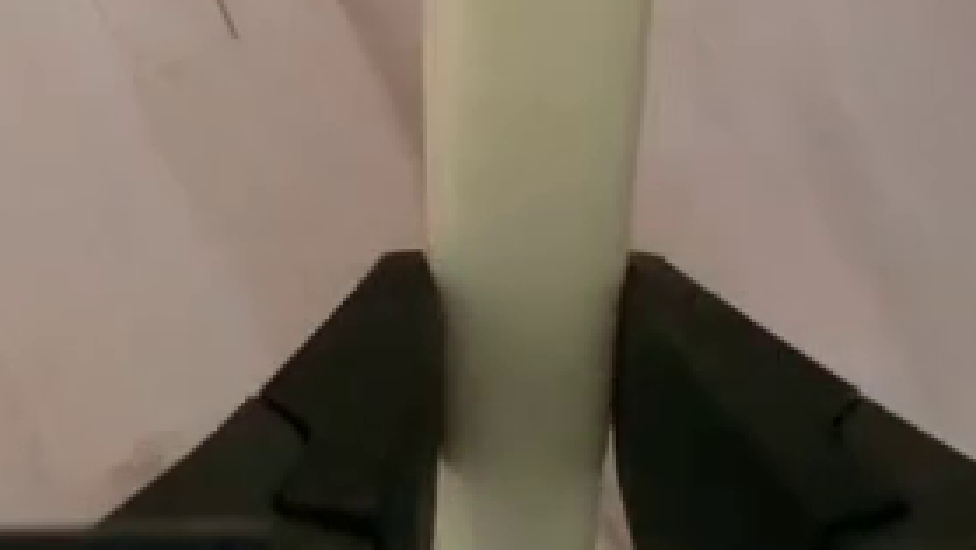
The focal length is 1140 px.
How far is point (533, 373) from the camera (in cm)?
10.0
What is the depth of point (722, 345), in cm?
8.2
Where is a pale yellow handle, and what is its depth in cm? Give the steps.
Position in the image: (526, 369)
Edges: (428, 198), (630, 211)
Apparent size = sqrt((630 - 428)^2 + (211 - 198)^2) = 202 px
Real size: about 1.8 cm
Depth = focal length * real size / apparent size = 1140 * 1.8 / 202 = 10.2 cm
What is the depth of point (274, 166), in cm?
22.2
